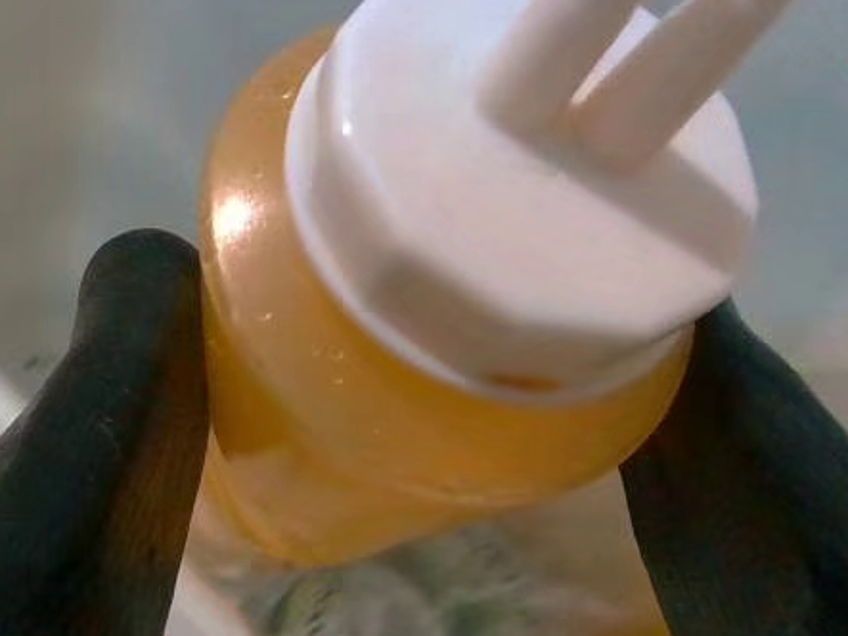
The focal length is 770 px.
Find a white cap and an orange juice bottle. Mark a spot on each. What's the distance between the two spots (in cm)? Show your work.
White cap: pixel (523, 186), depth: about 5.9 cm
Orange juice bottle: pixel (481, 194), depth: about 5.8 cm
Offset across the image: about 0.4 cm
Depth offset = 5.9 - 5.8 = 0.1 cm
Total distance = sqrt(offset across the image^2 + depth offset^2) = sqrt(0.4^2 + 0.1^2) = 0.4 cm
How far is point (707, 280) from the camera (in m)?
0.061
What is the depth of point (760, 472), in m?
0.065
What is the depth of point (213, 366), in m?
0.078
